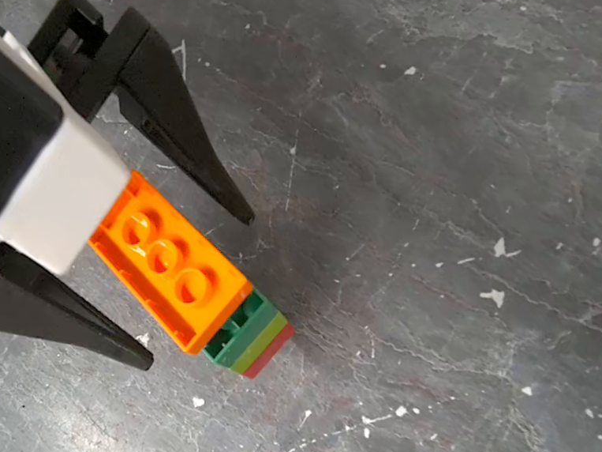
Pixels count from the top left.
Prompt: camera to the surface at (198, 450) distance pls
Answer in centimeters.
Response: 28.6 centimeters

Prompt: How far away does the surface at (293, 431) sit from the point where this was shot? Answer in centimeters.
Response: 28.2 centimeters

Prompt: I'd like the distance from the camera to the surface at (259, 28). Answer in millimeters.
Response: 375 millimeters

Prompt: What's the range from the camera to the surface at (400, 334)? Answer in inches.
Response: 11.4 inches

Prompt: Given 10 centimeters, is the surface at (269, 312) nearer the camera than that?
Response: no

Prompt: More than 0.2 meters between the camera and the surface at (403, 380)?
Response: yes

